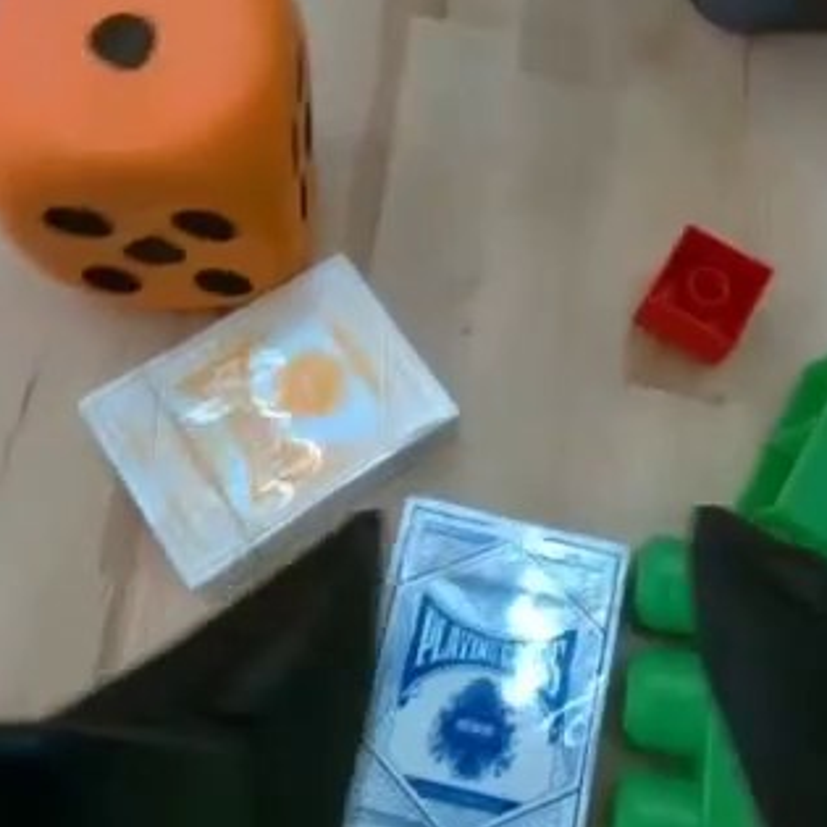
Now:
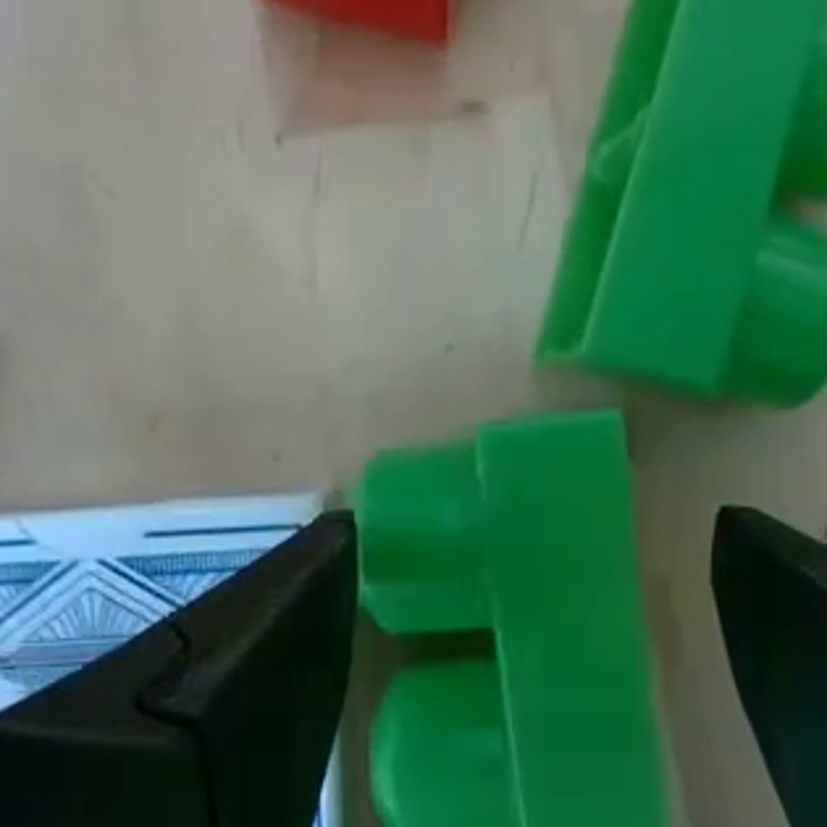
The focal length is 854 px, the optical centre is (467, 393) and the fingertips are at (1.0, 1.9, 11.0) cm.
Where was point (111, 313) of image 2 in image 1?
[525, 439]
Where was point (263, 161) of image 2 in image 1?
[613, 393]
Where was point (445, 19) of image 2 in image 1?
[721, 357]
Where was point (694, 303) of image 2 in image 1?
out of view
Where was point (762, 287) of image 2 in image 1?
out of view
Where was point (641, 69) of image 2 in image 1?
[808, 405]
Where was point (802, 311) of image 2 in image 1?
out of view
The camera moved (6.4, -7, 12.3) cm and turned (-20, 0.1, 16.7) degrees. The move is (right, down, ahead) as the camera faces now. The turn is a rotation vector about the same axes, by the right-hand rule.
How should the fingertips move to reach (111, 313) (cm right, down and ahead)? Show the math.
Match in image 1: (525, 439)
Lens distortion: small
With the camera's turn undone = (525, 439) rotated by (20, -0.1, -16.7) degrees = (493, 118)
Parallax in x = 493 − 111 = 382 px
Pixels from centre = 493 − 467 = 26 px
Depth = (focal length × move right − pixels from centre × move ahead) ÷ parallax = (854 × 6.4 − 26 × 12.3) ÷ 382 = (5465.6 − 319.8) ÷ 382 = 5145.8 ÷ 382 = 13.5 cm
Right of the camera = (x − centre x) × depth ÷ focal length = (111 − 467) × 13.5 ÷ 854 = -5.6 cm
Down from the camera = (y − centre y) × depth ÷ focal length = (313 − 393) × 13.5 ÷ 854 = -1.3 cm
From the fingertips = (right, down, depth) − fingertips = (-5.6, -1.3, 13.5) − (1.0, 1.9, 11.0) = (-6.6, -3.2, 2.5) cm
Between the fingers? no
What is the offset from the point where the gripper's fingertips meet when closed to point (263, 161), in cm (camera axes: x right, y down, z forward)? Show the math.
Match in image 1: (613, 393)
Lens distortion: small
With the camera's turn undone = (613, 393) rotated by (20, -0.1, -16.7) degrees = (570, 40)
Parallax in x = 570 − 263 = 307 px
Pixels from centre = 570 − 467 = 103 px
Depth = (focal length × move right − pixels from centre × move ahead) ÷ parallax = (854 × 6.4 − 103 × 12.3) ÷ 307 = (5465.6 − 1266.9) ÷ 307 = 4198.7 ÷ 307 = 13.7 cm
Right of the camera = (x − centre x) × depth ÷ focal length = (263 − 467) × 13.7 ÷ 854 = -3.3 cm
Down from the camera = (y − centre y) × depth ÷ focal length = (161 − 393) × 13.7 ÷ 854 = -3.7 cm
From the fingertips = (right, down, depth) − fingertips = (-3.3, -3.7, 13.7) − (1.0, 1.9, 11.0) = (-4.3, -5.6, 2.7) cm
Between the fingers? no
